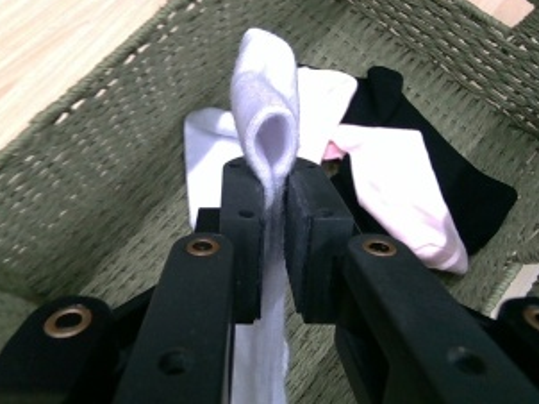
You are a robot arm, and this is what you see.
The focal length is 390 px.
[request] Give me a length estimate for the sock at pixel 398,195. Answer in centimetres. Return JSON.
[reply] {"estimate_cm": 13.3}
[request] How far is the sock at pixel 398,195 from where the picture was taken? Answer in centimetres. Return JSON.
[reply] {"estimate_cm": 28.9}
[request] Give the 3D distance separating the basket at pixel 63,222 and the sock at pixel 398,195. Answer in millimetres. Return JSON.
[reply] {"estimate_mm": 253}
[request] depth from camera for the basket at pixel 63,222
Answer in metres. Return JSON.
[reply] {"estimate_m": 0.293}
